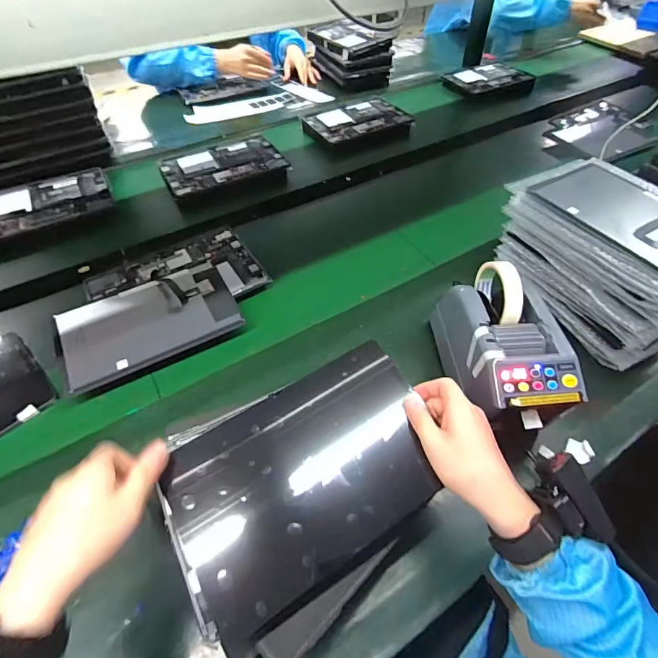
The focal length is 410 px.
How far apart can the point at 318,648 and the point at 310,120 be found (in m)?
1.056

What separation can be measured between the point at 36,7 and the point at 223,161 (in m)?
0.693

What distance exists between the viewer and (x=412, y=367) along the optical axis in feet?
1.989

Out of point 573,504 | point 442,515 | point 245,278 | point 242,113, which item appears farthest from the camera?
point 242,113

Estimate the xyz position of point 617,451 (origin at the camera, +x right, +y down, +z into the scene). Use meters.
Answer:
(0.379, 0.158, 0.527)

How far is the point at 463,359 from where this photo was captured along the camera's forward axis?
1.715 ft

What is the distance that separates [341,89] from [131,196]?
672mm

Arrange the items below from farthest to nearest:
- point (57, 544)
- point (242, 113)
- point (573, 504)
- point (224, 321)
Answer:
point (242, 113) → point (224, 321) → point (573, 504) → point (57, 544)

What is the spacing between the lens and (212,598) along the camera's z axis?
35.0 centimetres

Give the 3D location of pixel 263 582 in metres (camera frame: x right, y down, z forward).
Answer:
(-0.053, 0.208, 0.356)

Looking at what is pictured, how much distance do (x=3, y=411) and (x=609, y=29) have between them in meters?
2.426

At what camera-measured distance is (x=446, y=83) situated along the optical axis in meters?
1.231

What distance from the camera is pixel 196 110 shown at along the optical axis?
1.123 metres

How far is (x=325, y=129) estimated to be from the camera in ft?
3.322

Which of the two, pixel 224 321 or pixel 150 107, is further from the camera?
pixel 150 107

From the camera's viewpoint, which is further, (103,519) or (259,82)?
(259,82)

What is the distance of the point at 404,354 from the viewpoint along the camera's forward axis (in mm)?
620

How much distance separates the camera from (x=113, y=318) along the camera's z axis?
650mm

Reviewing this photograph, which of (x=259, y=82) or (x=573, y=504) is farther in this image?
(x=259, y=82)

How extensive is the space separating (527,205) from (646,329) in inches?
9.39

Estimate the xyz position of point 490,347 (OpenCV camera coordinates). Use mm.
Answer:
(188, 19, 469)

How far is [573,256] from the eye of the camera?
1.876ft

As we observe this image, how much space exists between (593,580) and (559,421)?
0.278m
